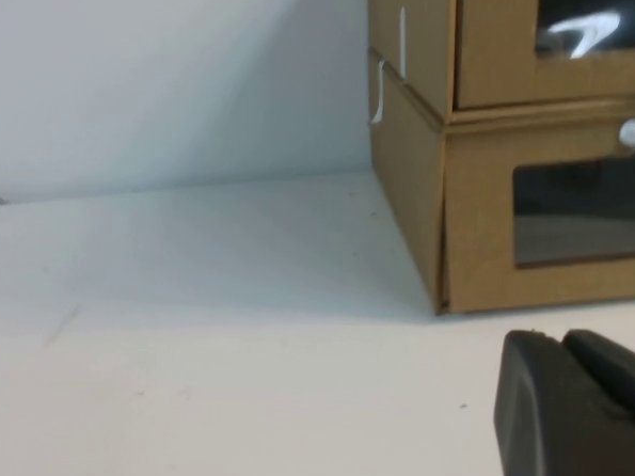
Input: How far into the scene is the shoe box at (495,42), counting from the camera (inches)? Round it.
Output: 15 inches
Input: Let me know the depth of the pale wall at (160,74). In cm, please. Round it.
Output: 69 centimetres
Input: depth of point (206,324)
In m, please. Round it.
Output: 0.48 metres
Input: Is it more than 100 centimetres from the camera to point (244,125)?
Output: no
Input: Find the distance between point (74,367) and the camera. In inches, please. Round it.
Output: 17 inches
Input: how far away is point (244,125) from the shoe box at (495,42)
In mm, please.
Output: 381 millimetres
